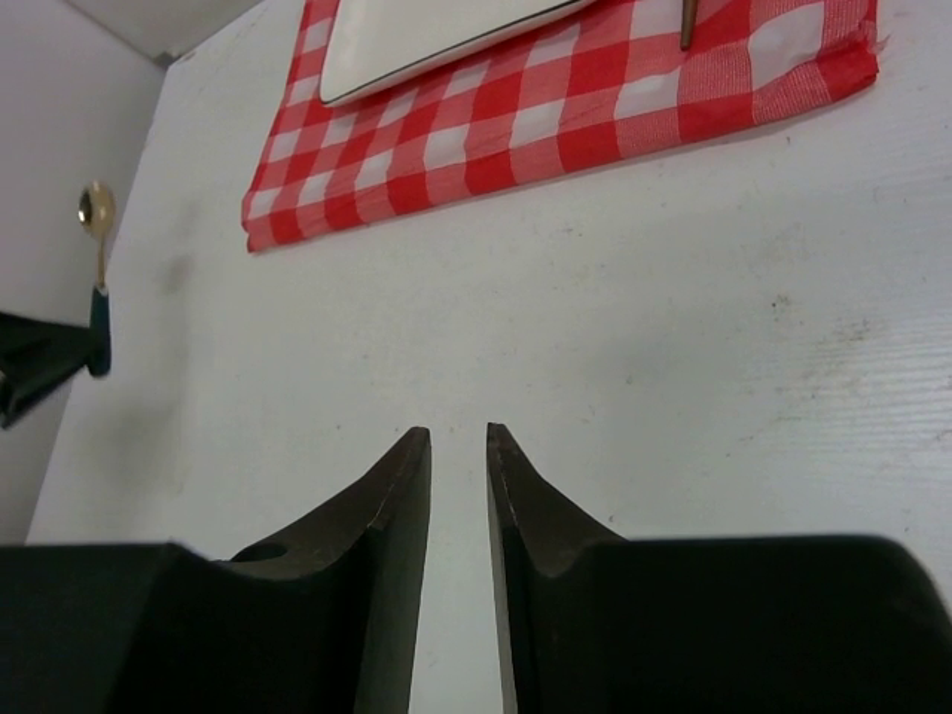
The gripper must shift which way to line up with the red-and-white checked cloth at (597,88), left or right?
right
Forward gap along the gripper's axis between gripper tips and the red-and-white checked cloth? Answer in cm.
23.0
